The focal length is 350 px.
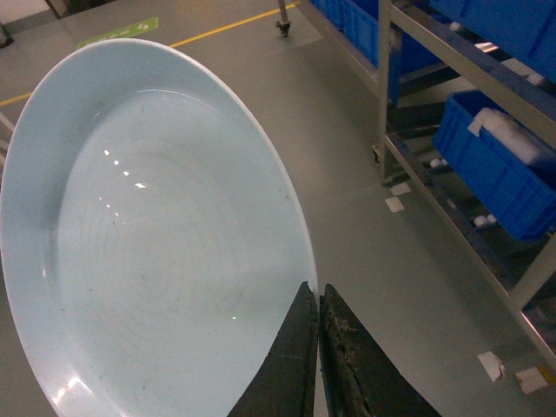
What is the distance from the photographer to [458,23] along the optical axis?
2.365ft

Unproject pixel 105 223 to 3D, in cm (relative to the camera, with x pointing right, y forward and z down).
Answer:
(-8.4, 16.3, 0.4)

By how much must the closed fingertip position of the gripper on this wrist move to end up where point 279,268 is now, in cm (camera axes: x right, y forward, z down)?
(-1.1, 1.8, -0.5)

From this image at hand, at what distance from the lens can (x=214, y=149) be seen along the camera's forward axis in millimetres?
125

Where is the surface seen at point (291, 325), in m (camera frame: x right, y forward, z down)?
(0.002, 0.080, 0.025)

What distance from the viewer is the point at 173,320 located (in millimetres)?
148

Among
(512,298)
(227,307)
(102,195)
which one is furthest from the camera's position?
(512,298)

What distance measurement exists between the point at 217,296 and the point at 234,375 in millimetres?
31

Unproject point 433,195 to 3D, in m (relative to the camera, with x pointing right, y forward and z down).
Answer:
(0.424, 0.990, -0.058)

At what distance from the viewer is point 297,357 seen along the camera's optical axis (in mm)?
70

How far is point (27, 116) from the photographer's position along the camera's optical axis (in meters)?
0.15

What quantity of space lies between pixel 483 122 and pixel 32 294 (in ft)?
3.26

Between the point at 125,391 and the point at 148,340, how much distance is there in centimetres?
3.0

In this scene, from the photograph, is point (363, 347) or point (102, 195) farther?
point (102, 195)

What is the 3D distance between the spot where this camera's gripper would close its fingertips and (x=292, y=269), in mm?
17

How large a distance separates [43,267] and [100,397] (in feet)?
0.24

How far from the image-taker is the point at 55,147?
0.16 m

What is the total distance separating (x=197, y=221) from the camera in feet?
0.44

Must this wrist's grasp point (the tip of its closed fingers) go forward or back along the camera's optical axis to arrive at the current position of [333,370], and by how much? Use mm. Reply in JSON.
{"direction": "back", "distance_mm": 23}

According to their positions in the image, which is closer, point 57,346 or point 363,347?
point 363,347

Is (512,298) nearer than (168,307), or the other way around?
(168,307)

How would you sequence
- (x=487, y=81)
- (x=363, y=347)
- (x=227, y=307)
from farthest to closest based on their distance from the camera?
(x=487, y=81) → (x=227, y=307) → (x=363, y=347)

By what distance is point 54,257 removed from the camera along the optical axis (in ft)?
0.59

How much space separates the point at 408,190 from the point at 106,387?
1.33m

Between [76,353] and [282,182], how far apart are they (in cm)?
15.1

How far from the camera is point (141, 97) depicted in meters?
0.14

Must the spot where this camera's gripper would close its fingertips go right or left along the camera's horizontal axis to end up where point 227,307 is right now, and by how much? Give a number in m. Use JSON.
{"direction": "left", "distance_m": 0.031}
